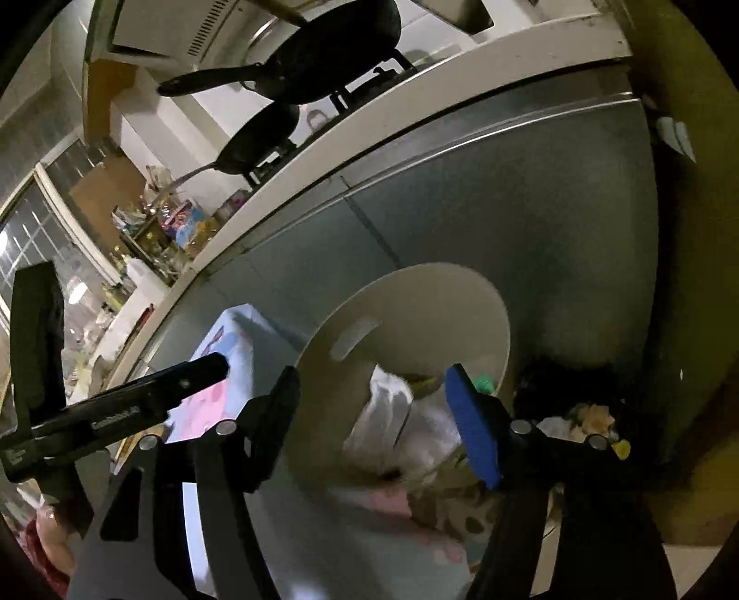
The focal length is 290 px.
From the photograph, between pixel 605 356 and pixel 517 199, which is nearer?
pixel 517 199

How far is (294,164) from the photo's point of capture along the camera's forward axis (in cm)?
32.3

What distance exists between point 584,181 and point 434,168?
0.507 ft

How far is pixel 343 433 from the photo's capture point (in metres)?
0.281

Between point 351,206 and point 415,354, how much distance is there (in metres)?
0.207

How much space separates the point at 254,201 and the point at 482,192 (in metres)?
0.350

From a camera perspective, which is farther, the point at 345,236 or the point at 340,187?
the point at 345,236

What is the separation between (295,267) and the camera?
0.547 meters

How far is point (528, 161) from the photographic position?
0.212 m

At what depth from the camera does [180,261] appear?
3.276 feet

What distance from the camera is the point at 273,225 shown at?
47.6cm

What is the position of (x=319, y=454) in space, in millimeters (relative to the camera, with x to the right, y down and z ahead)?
(-50, 144, 238)

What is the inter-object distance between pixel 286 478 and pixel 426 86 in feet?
1.112

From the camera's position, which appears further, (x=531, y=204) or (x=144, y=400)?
(x=531, y=204)

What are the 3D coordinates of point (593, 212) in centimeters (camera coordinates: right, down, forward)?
(21.9, -8.9, 20.8)

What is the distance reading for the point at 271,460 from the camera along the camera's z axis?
0.077 metres

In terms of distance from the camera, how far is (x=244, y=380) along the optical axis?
0.270 m

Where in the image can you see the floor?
(546, 565)
